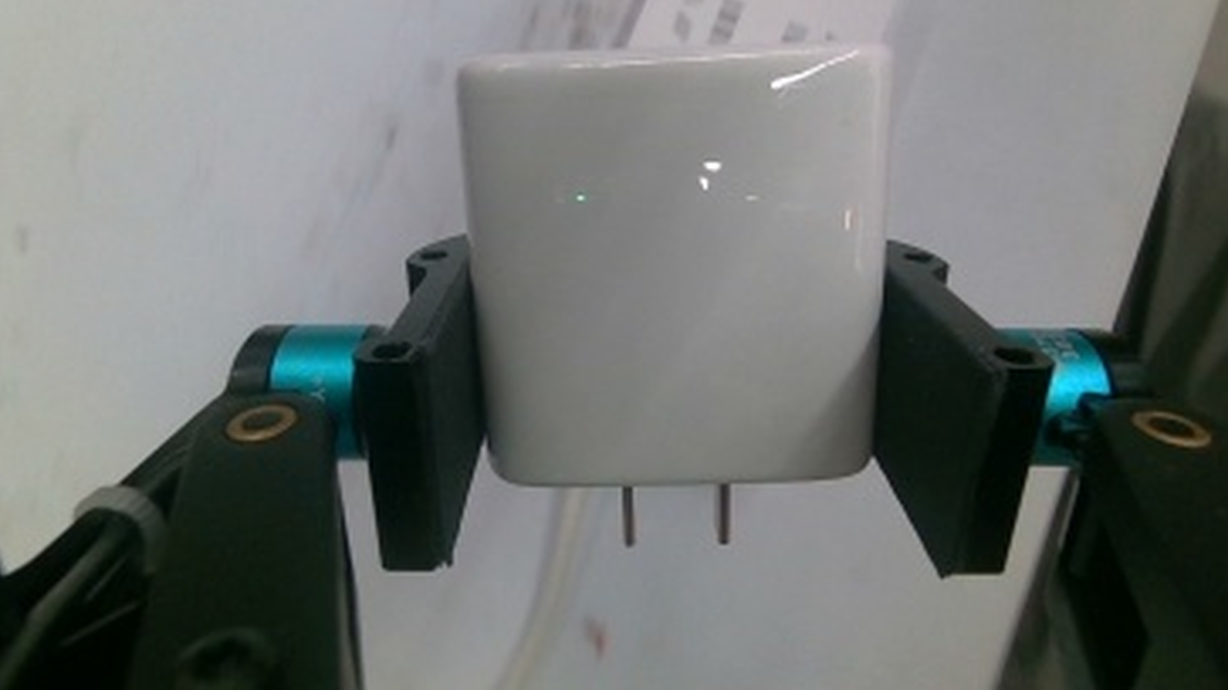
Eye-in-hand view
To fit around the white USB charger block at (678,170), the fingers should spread 5.0 centimeters.
